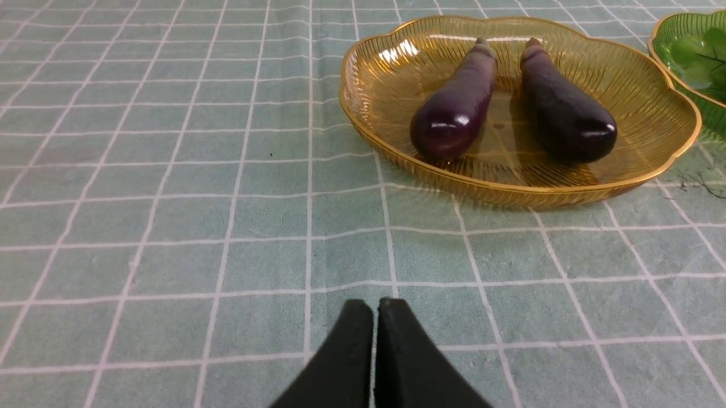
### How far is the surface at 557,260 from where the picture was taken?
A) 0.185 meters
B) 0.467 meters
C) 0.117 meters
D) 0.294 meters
D) 0.294 meters

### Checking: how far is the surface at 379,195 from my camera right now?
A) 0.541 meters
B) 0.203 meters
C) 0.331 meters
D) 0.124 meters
C) 0.331 meters

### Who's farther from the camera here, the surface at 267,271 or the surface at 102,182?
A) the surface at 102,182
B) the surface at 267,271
A) the surface at 102,182

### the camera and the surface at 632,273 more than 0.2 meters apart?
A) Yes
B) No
A) Yes

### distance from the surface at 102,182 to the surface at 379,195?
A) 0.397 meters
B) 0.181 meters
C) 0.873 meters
B) 0.181 meters

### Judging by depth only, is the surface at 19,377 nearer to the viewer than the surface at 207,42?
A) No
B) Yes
B) Yes

